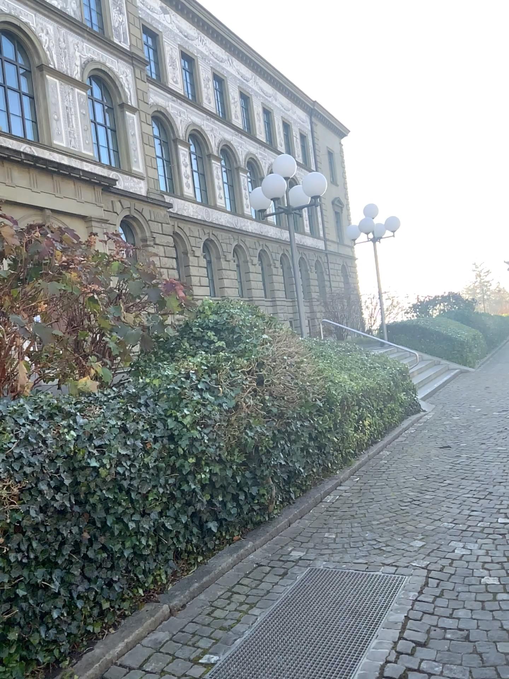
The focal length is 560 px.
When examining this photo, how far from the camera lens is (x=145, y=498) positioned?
3424 millimetres

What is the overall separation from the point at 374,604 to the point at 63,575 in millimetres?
1662

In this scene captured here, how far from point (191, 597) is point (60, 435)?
1.25 m

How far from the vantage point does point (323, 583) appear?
342 cm

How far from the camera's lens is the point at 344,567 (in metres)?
3.63

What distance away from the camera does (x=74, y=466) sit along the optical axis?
3.06m

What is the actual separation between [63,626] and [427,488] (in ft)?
10.7

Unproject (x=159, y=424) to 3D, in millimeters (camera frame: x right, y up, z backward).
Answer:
(-632, -618, -3770)

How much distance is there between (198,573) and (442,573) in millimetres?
1520

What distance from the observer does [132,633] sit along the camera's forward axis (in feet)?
9.78

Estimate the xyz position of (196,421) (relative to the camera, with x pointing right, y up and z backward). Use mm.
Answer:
(-422, -662, -4156)

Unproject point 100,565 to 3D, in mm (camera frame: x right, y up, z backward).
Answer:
(-837, -1277, -3086)

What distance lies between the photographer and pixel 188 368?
4227 mm

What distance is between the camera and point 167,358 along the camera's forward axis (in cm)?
458

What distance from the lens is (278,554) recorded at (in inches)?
155

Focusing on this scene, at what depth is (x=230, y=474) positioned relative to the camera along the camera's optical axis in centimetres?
442
